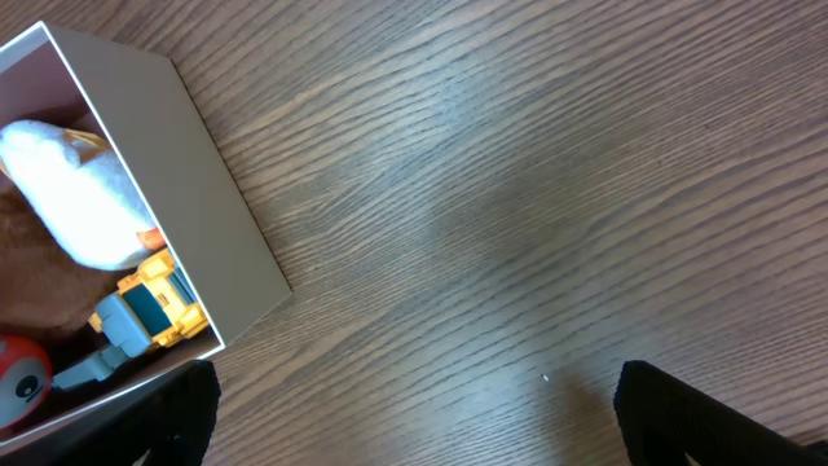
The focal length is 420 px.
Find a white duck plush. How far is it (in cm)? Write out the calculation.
Location: (61, 166)
Edge pixels: (27, 121), (138, 264)
Apparent size = sqrt((138 - 27)^2 + (264 - 121)^2) = 181 px
True size ≈ 11.1 cm
Distance from the camera = focal length * true size / apparent size = 420 * 11.1 / 181 = 25.8 cm
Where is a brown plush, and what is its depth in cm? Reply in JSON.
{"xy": [53, 290], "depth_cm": 26.7}
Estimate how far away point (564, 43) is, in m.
0.259
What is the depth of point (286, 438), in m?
0.344
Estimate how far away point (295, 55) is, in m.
0.285
